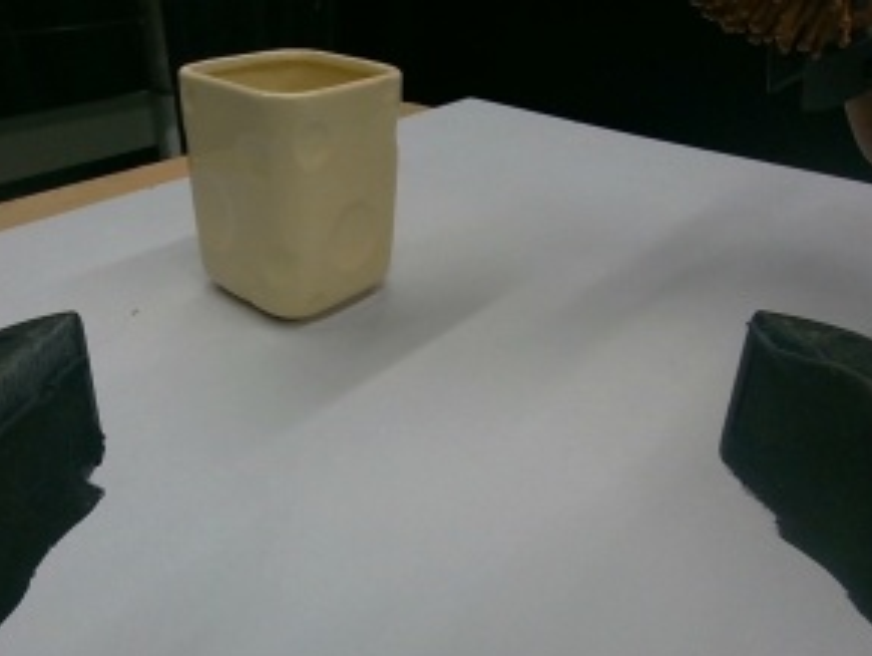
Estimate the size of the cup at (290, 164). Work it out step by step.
True size ≈ 14.1 cm
Opposite edges: (290, 49), (290, 320)
Size in pixels = 320 - 49 = 271 px
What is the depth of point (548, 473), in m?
0.246
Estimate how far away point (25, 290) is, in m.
0.350
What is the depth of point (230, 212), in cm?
30.5
